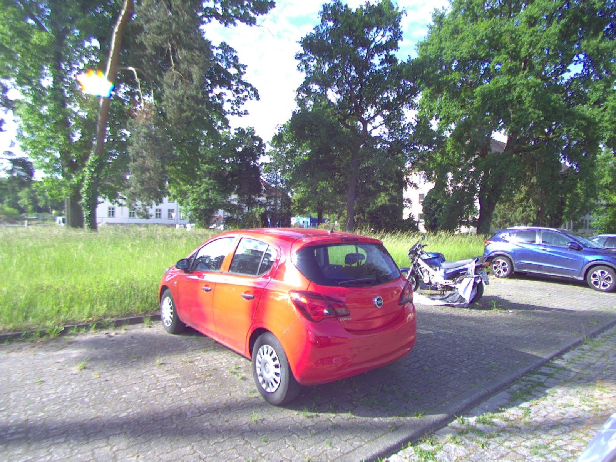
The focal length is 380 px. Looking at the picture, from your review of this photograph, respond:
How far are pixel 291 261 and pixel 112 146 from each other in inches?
971

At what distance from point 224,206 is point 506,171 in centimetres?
3359

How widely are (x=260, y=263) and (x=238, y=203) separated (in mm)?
48412

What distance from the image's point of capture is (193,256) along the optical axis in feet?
16.1

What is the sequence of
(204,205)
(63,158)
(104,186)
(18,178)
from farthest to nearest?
(204,205) → (18,178) → (104,186) → (63,158)

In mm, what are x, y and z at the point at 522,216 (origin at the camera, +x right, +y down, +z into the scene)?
(25788, -1633, 45324)

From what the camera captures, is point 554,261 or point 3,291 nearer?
point 3,291

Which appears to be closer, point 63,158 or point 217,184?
point 63,158

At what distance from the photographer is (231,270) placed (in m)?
4.12

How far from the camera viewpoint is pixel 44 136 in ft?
72.6

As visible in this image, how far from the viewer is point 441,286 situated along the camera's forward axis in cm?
782

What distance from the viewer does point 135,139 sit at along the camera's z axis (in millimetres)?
19191

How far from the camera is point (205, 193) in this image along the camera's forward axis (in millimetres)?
47717

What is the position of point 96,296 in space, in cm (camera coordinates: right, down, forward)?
(-322, 96, 593)

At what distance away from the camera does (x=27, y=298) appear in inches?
227

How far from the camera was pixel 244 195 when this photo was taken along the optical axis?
50288 mm

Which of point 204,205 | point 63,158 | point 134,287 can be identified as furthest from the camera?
point 204,205

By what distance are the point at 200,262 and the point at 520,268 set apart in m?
10.2

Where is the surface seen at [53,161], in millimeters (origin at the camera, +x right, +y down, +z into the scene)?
(-15632, -4089, 23836)

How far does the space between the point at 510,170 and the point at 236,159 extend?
41.8m

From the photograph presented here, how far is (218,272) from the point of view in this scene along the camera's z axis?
423 cm

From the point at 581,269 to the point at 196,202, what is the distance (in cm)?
4588

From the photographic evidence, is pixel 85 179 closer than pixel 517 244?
No
